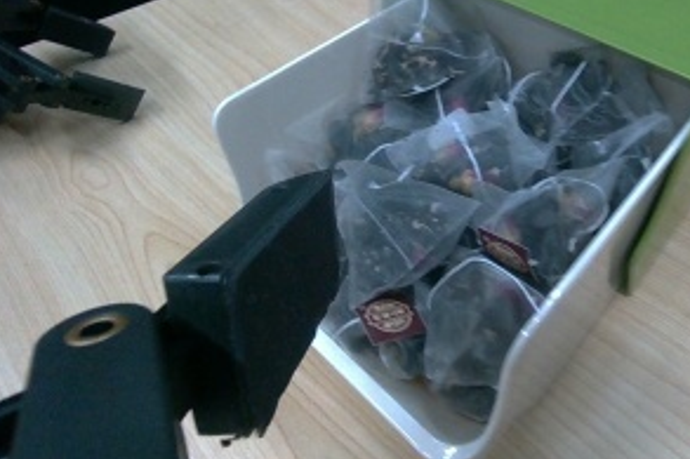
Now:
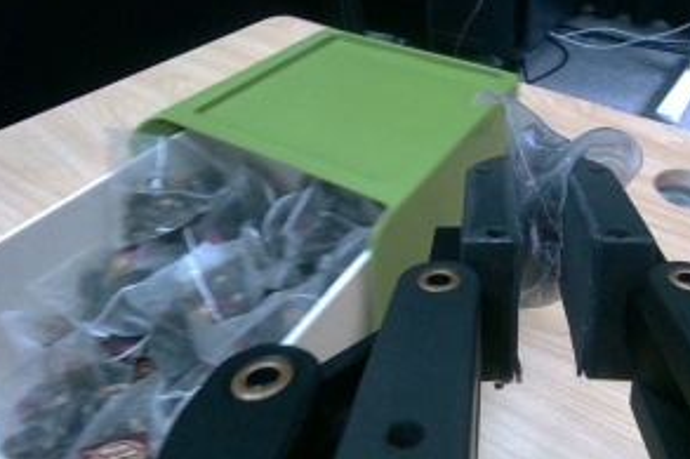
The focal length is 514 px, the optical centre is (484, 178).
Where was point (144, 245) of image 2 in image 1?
[388, 105]
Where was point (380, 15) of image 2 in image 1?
out of view
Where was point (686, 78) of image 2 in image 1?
out of view
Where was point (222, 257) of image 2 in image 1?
[478, 127]
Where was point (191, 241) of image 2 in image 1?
[440, 106]
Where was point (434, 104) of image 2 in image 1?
out of view
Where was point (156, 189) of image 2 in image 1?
[416, 43]
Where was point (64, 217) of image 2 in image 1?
[322, 61]
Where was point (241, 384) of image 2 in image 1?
on the gripper
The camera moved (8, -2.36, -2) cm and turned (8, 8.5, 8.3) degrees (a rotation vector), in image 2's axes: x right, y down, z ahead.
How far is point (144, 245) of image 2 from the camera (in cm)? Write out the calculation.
Match in image 1: (388, 105)
Lens distortion: small
Corrected for the turn = (388, 105) rotated by (-8, -8.5, -8.3) degrees = (303, 196)
Shift in x = 303 - 144 = 159 px
Pixels from centre = 303 - 484 = -181 px
Depth = (focal length * move right - pixels from centre * move ahead) / shift = (514 * 8 - (-181) * (-2)) / 159 = (4112 - 362) / 159 = 3750 / 159 = 23.6 cm
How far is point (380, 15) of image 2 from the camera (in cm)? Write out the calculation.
Match in image 1: out of view, so can't triangulate
Depth ≈ 160.4 cm
